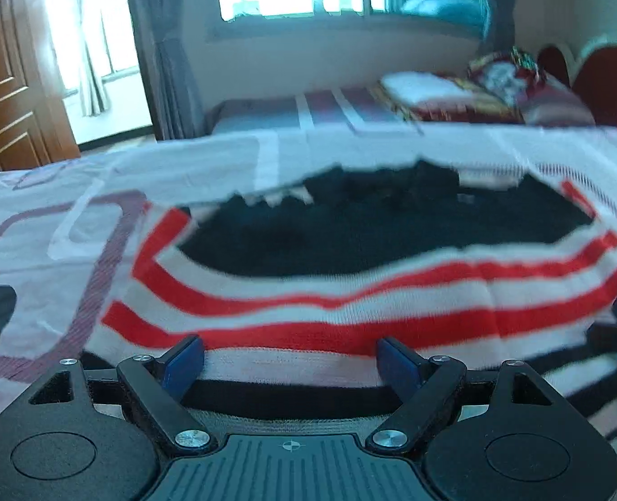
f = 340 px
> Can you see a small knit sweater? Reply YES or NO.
YES
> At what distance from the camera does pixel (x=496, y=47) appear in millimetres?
1537 mm.
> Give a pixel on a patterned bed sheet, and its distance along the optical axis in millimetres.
(x=21, y=229), 304 mm
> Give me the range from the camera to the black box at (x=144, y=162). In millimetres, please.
I can't tell, because I don't see any black box.
